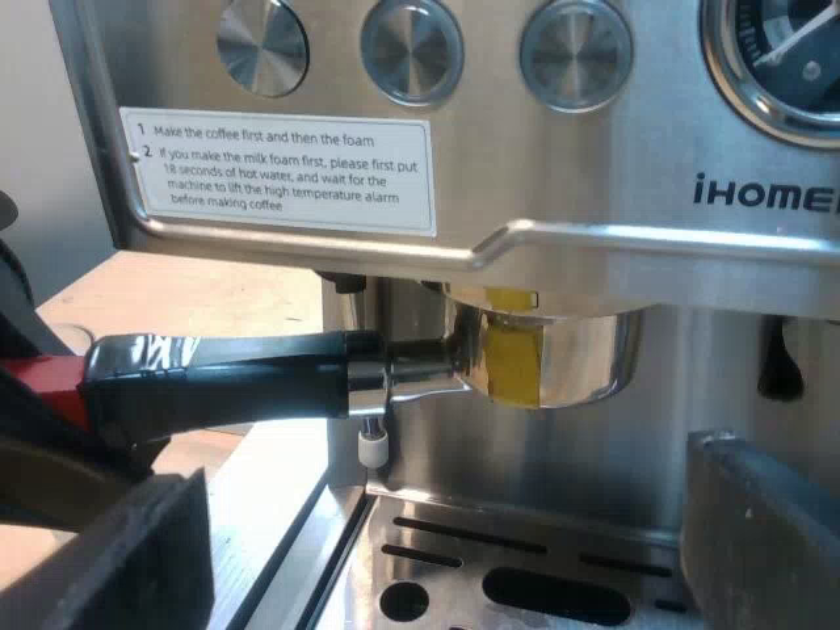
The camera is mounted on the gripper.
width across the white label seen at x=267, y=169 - 1.0 inches.
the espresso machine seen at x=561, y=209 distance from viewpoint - 6.2 inches.
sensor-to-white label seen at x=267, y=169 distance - 6.8 inches.
